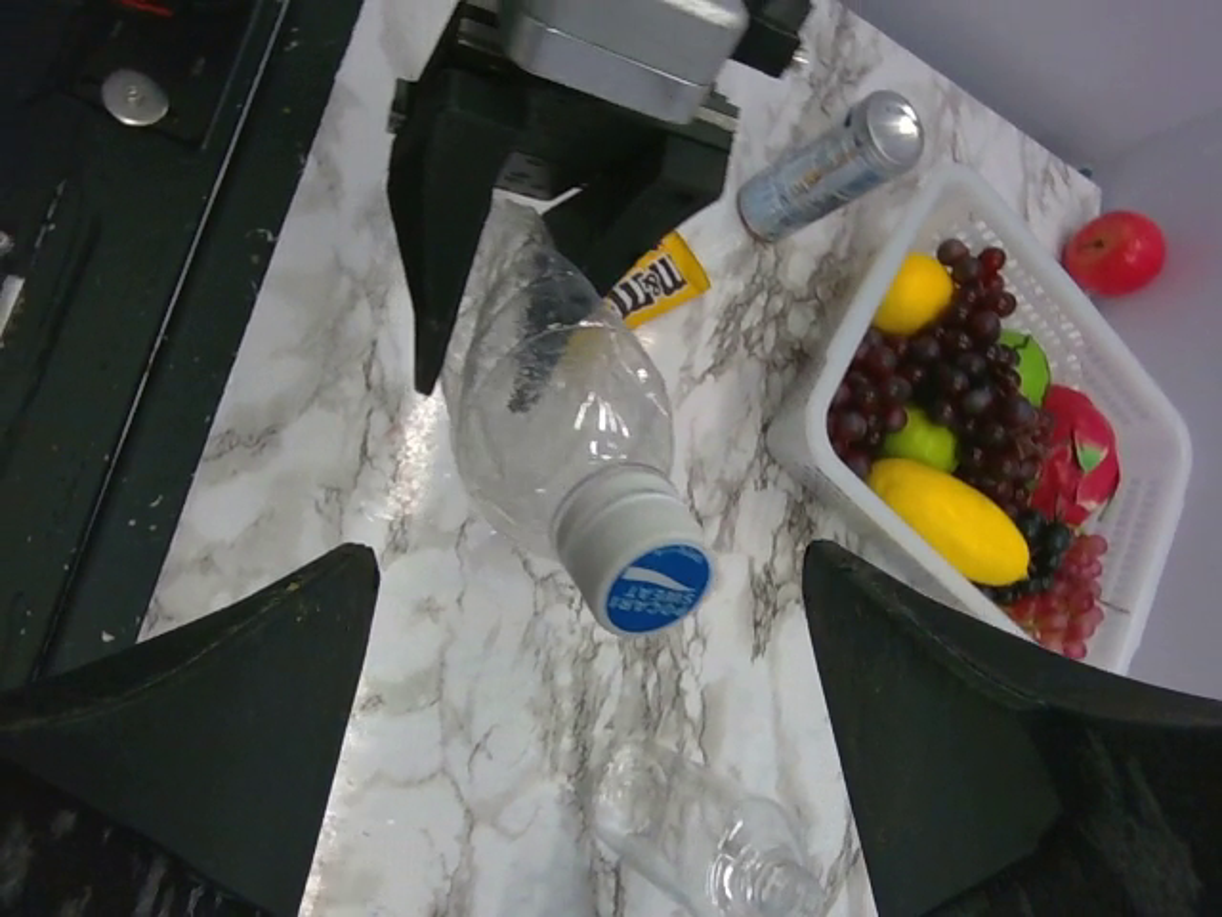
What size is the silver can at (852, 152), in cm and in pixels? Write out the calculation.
Physical size ~ 13.8 cm
Edges: (741, 213), (917, 117)
Size in pixels = sqrt((917 - 741)**2 + (213 - 117)**2) = 200 px
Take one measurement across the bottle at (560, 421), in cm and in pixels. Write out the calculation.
Physical size ~ 5.9 cm
Edges: (455, 450), (665, 393)
Size in pixels = sqrt((665 - 455)**2 + (450 - 393)**2) = 218 px
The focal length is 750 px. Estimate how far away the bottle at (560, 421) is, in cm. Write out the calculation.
Depth = focal length * physical size / size in pixels = 750 * 5.9 / 218 = 20.3 cm
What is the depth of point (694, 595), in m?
0.167
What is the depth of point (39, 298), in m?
0.370
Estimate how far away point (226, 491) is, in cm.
40.0
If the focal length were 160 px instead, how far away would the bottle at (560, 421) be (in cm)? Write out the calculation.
Depth = focal length * physical size / size in pixels = 160 * 5.9 / 218 = 4.3 cm
